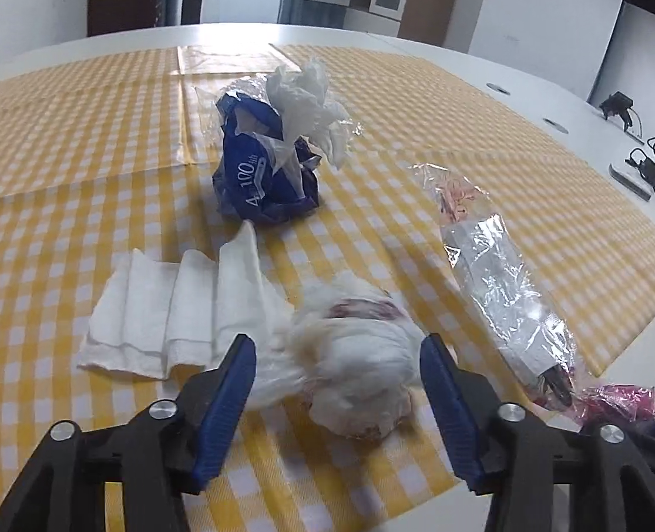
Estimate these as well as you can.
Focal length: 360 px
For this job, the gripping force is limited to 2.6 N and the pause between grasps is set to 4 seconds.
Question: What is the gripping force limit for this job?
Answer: 2.6 N

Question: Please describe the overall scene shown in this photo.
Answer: A gripper with two dark fingers is positioned over a white table partly covered by a yellow and white checkered cloth. A crumpled white plastic bag lies between the fingers, with a folded white cloth or tissue to its left. A crumpled blue and white package sits farther back, and a long clear plastic wrapper lies on the right.

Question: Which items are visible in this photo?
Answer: The visible items are a crumpled white plastic bag, a folded white cloth or tissue, a crumpled blue and white package, a clear plastic wrapper, a checkered cloth, a table, small black objects at the right edge and two gripper fingers.

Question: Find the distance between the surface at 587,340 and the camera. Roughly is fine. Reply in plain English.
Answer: Measured from the camera, the surface at 587,340 is 0.20 metres away.

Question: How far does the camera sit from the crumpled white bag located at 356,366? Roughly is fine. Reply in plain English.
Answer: The camera sees the crumpled white bag located at 356,366 at a depth of 0.12 metres.

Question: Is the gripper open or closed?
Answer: The gripper is open.

